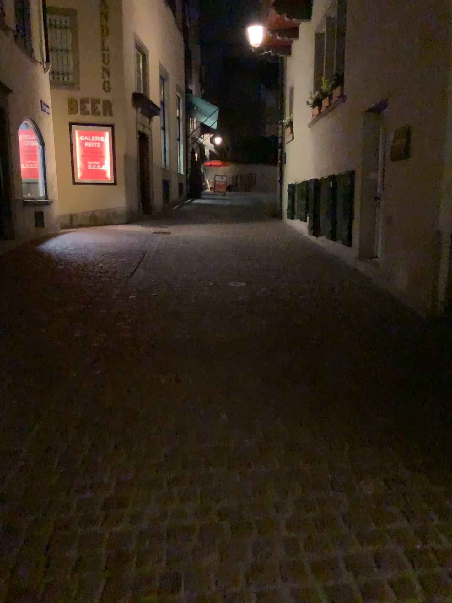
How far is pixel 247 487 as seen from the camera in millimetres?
2074

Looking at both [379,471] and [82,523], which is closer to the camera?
[82,523]

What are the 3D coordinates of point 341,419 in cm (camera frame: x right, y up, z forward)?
(61, -66, 263)

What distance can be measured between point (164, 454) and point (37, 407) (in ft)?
3.05

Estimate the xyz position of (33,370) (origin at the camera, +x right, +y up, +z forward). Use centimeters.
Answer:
(-128, -50, 333)

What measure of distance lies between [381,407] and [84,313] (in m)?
2.90

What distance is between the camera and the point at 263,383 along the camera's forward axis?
3.10 metres

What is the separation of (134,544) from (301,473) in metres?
0.77

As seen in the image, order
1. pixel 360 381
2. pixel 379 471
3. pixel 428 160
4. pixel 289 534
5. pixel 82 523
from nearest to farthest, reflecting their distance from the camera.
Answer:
1. pixel 289 534
2. pixel 82 523
3. pixel 379 471
4. pixel 360 381
5. pixel 428 160

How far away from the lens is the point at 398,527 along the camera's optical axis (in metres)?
1.81

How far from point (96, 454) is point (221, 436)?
0.61 meters

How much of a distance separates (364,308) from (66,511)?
332 cm

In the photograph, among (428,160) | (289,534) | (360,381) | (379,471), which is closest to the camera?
(289,534)

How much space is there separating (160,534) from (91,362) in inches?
72.7

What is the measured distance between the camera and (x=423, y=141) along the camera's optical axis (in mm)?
4363

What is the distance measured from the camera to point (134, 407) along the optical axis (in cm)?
282

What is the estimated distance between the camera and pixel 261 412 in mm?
2734

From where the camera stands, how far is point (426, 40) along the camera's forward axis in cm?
413

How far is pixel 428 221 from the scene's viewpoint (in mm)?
4445

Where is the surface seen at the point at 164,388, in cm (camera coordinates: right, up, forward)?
(-37, -58, 306)

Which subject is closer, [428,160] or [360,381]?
[360,381]

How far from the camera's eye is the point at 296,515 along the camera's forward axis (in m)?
1.89
